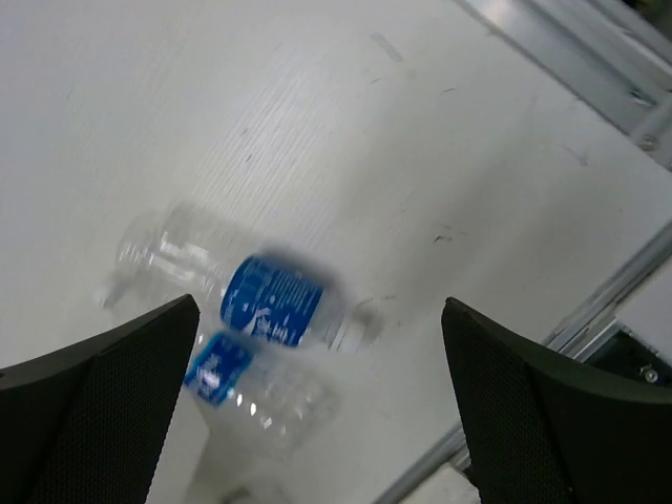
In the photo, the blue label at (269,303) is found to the left of the gripper.
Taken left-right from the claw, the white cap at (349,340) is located 2 cm right.
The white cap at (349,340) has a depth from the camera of 38 cm.
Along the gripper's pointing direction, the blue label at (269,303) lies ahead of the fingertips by 9 cm.
